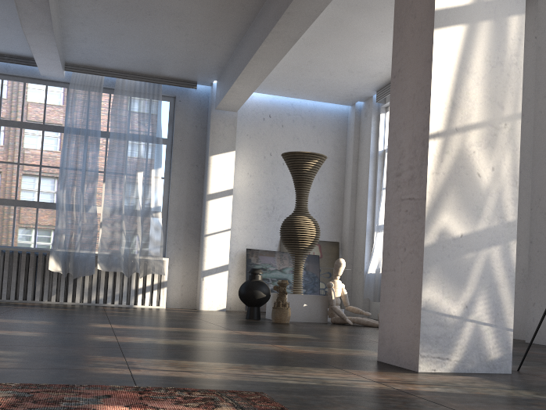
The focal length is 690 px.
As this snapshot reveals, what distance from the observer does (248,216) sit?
41.6 feet

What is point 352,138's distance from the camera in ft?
42.7

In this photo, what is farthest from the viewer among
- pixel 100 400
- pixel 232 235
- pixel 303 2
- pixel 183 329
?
pixel 232 235

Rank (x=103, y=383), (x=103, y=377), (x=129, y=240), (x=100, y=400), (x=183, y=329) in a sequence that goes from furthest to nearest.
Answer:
(x=129, y=240) → (x=183, y=329) → (x=103, y=377) → (x=103, y=383) → (x=100, y=400)

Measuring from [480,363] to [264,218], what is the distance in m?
9.10

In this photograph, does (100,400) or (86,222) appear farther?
(86,222)

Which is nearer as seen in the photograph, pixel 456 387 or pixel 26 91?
pixel 456 387

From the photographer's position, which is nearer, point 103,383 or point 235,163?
point 103,383

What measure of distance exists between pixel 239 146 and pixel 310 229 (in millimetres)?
3705

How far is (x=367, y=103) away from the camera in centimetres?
1274

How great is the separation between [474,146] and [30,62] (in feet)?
31.3

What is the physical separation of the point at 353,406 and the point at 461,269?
1608 mm

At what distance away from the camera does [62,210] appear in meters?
11.6

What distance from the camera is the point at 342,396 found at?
267 cm

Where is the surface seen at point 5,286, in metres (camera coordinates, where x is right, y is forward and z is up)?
(-4.25, 11.22, -1.31)

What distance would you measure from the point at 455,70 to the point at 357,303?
8.77m

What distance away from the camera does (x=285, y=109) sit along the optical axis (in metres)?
13.1

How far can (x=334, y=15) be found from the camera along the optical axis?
907 centimetres

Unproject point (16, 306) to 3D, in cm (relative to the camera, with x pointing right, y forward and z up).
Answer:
(-351, 968, -140)

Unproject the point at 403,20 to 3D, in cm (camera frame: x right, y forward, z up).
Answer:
(81, 434, 114)

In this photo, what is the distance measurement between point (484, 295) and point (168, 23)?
23.5 ft

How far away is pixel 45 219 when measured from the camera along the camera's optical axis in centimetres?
1180

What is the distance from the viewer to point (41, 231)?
1176 centimetres
